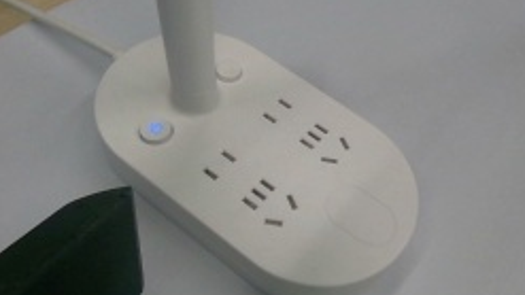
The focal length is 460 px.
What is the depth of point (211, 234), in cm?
20.9
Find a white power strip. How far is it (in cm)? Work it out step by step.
Pixel: (281, 179)
Opposite edges: (118, 59), (389, 262)
Apparent span = sqrt((389 - 118)^2 + (262 - 59)^2) = 339 px
True span: about 17.3 cm
Depth = focal length * true span / apparent span = 460 * 17.3 / 339 = 23.5 cm
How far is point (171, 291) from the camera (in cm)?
21.7
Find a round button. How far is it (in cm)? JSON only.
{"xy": [156, 130], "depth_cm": 22.2}
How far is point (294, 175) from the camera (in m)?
0.22
